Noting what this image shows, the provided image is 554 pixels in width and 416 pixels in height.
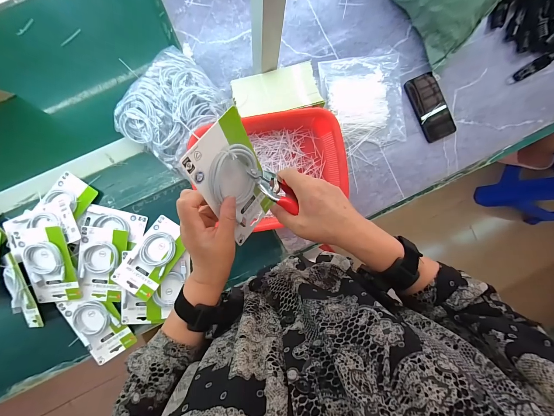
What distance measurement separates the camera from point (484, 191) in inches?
58.55

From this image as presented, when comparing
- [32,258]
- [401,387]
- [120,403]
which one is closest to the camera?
[401,387]

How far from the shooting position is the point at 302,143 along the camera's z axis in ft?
2.04

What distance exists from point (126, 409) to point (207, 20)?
2.592ft

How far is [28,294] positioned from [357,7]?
1.06 metres

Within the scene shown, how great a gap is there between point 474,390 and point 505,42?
90.2 cm

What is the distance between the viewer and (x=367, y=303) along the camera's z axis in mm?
247

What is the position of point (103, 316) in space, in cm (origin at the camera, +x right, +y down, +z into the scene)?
(-41.8, 26.1, 61.1)

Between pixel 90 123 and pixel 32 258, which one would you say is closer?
pixel 32 258

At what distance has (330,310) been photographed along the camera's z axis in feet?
0.84

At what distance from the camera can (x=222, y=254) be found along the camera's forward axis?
1.047ft

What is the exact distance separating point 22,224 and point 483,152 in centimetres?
114.9

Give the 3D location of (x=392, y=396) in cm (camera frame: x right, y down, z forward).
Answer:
(8.0, 13.0, 17.4)

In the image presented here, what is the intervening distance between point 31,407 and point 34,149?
171.0 cm

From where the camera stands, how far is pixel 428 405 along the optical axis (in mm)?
160

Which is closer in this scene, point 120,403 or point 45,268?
point 120,403

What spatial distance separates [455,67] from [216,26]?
63.4 centimetres

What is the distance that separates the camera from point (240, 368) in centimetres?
21.7

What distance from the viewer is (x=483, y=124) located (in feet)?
2.22

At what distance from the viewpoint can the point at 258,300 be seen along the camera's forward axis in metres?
0.32

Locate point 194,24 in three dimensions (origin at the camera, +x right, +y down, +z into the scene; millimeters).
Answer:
(-208, -463, 640)

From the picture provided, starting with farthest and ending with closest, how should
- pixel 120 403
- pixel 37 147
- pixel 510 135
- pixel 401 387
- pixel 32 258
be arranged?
pixel 37 147 > pixel 510 135 > pixel 32 258 > pixel 120 403 > pixel 401 387

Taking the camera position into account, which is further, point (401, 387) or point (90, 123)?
point (90, 123)
